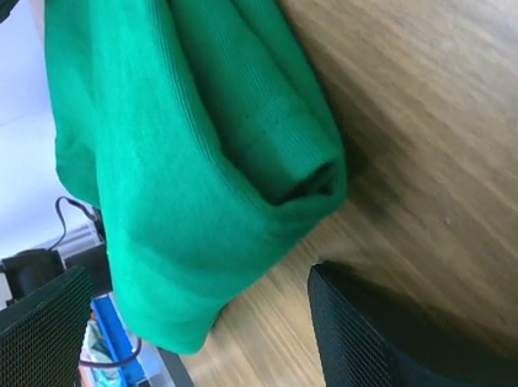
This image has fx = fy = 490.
### How far is the green cloth near x=198, y=135 from where the picture was taken (centimetres)? Leave out the unit.
11.1

